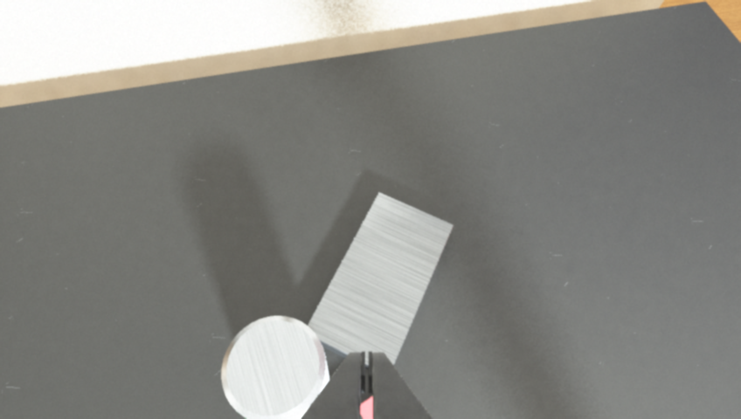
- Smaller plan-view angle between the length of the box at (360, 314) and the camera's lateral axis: 65°
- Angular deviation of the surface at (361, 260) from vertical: 90°
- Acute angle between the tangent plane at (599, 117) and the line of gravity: 90°
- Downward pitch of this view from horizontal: 63°
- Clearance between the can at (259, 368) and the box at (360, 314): 0.9 cm
